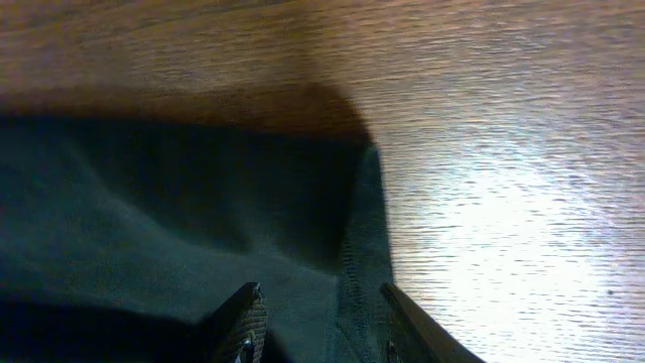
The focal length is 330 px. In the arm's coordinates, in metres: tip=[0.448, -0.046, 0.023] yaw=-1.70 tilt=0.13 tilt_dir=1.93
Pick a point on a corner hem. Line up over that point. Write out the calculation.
Corner hem: pixel (355, 251)
Going straight down, the gripper lands at: (328, 240)
Error right in the image ~ 0.010 m
Error up in the image ~ -0.005 m
Image right, in the arm's axes = (cos(yaw), sin(yaw)) = (cos(-1.70), sin(-1.70)) = (-0.129, -0.992)
Image up, in the arm's axes = (-sin(yaw), cos(yaw)) = (0.992, -0.129)
Move = error right * image right + error up * image up = 0.010 * (-0.129, -0.992) + (-0.005) * (0.992, -0.129) = (-0.006, -0.009) m
New position = tip + move = (0.448, -0.046) + (-0.006, -0.009) = (0.442, -0.055) m
Distance to move = sqrt((-0.006)**2 + (-0.009)**2) = 0.011 m
Lined up before moving (within 0.02 m)? 0.011 < 0.02, so yes
